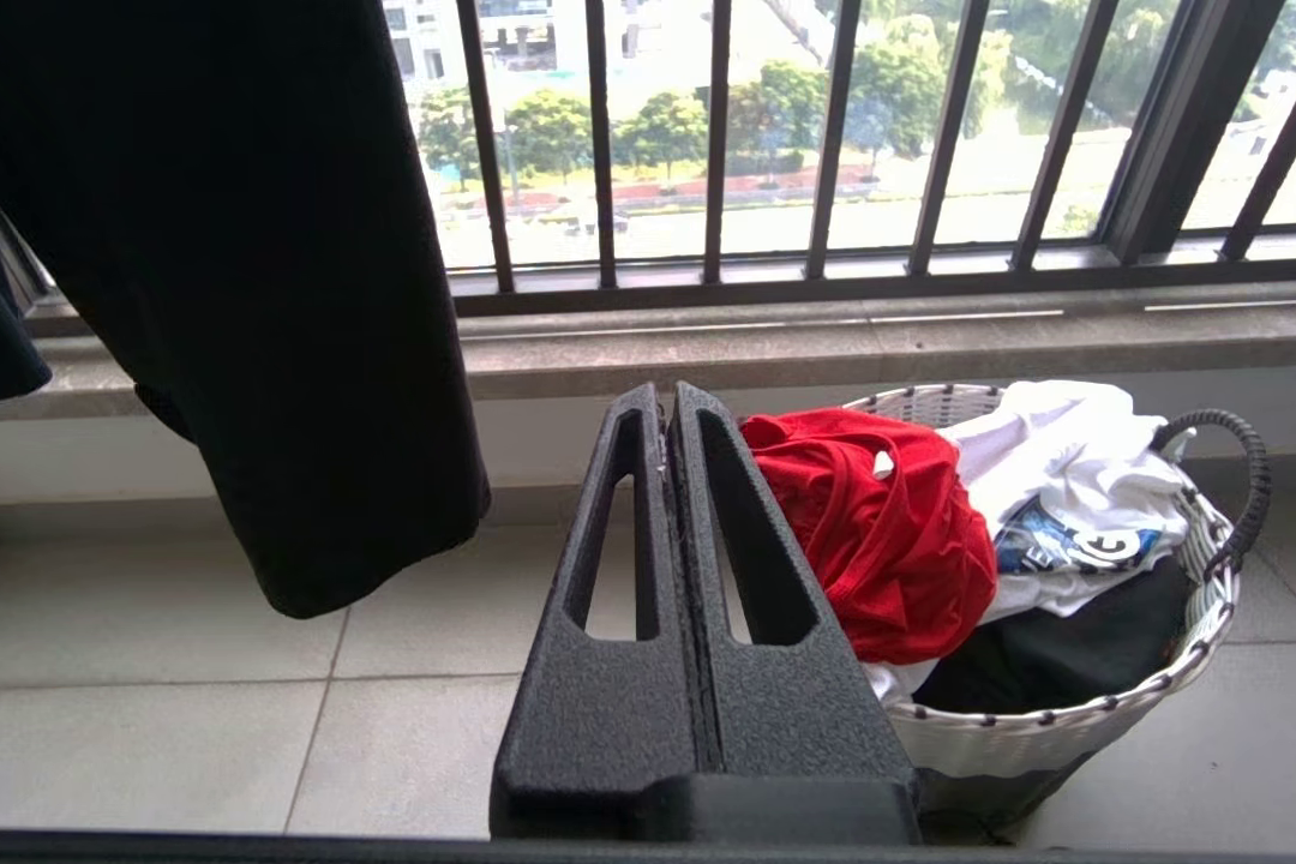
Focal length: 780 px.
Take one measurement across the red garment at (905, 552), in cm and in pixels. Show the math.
True size ≈ 21.3 cm
Endpoints: (831, 408), (955, 648)
Size in the image = √((955 − 831)² + (648 − 408)²) = 270 px
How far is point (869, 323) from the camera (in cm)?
97.7
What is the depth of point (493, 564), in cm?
108.0
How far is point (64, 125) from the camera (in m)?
0.271
